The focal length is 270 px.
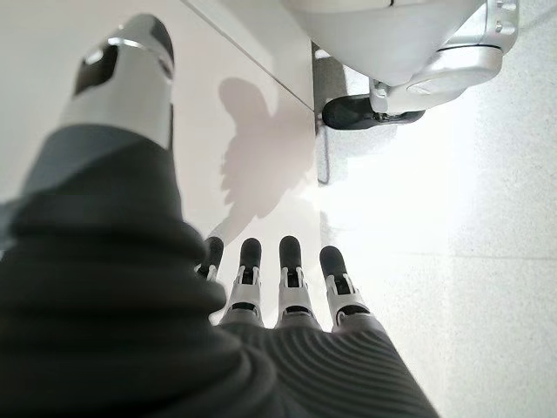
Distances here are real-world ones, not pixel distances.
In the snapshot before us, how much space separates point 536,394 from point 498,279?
247 millimetres

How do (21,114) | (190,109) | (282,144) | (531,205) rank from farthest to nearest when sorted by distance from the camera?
(531,205)
(282,144)
(190,109)
(21,114)

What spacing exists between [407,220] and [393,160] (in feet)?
0.432

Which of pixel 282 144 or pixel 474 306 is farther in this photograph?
pixel 474 306

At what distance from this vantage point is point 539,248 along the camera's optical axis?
1.736 ft

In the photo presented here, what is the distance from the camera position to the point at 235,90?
9.45 inches

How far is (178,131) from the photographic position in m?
0.164

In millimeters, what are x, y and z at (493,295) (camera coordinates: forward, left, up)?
(562, -462, -204)

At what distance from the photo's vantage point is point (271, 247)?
12.96 inches

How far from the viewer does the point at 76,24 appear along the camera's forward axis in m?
0.107

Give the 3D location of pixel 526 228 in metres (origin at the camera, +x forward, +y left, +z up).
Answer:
(0.532, -0.502, -0.067)

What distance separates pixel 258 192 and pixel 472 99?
0.511m

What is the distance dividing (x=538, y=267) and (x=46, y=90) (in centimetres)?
76.1

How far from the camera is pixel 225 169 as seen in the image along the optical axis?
0.720 feet

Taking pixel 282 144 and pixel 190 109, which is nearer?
pixel 190 109

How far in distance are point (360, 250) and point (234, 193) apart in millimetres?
476

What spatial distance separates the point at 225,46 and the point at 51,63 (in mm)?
153

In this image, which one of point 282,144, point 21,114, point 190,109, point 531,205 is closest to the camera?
point 21,114

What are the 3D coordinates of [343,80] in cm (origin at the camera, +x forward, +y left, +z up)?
(54.7, -16.3, 22.2)

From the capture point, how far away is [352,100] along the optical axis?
0.530 meters

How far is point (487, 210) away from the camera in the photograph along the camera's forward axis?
54.9 centimetres

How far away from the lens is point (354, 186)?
0.611 metres

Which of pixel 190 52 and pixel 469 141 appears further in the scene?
pixel 469 141
